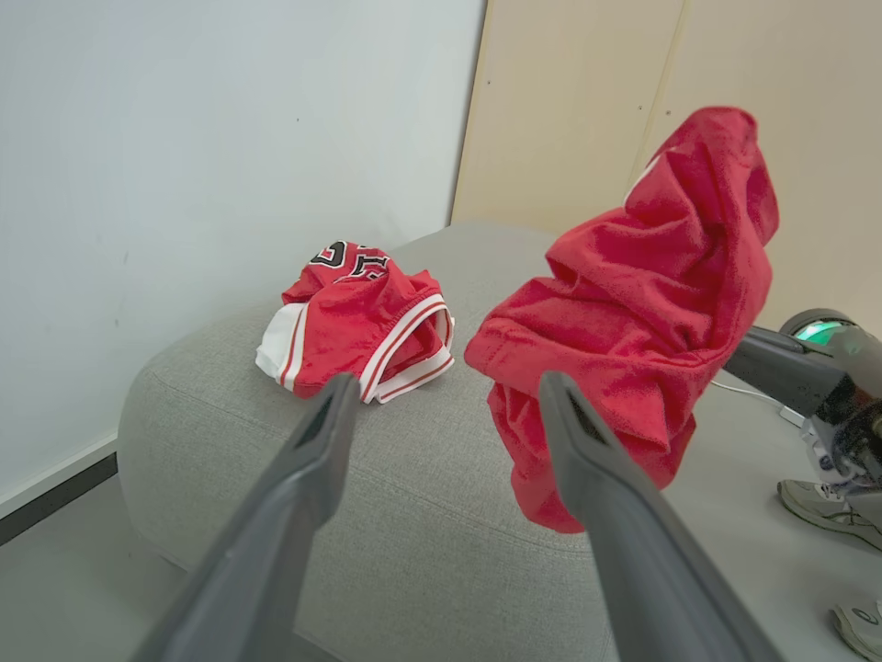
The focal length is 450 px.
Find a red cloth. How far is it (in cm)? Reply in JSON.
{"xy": [635, 323], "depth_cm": 17.1}
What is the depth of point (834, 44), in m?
1.039
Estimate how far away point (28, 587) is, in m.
0.550
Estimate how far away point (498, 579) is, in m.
0.355
